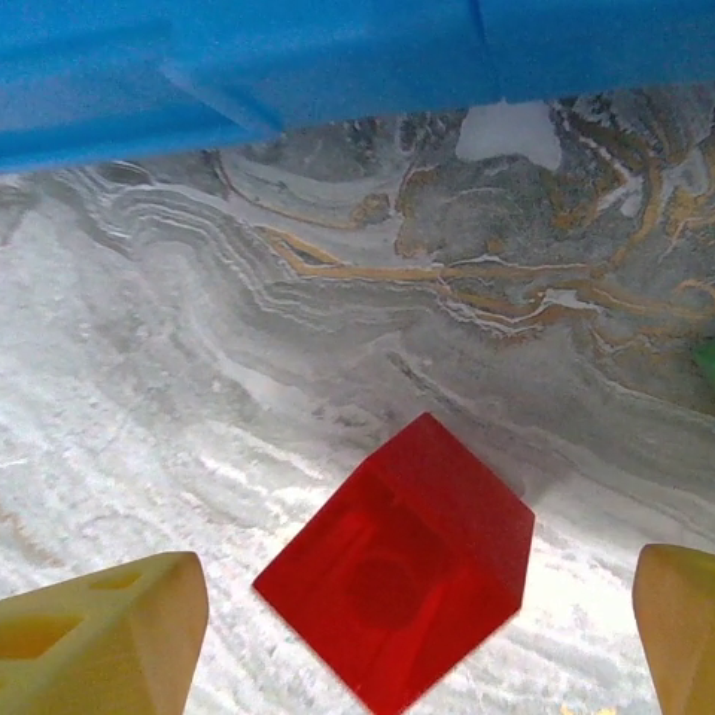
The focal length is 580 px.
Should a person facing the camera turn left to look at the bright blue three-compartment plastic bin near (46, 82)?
no
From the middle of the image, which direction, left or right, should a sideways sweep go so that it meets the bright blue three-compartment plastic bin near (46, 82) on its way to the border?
left
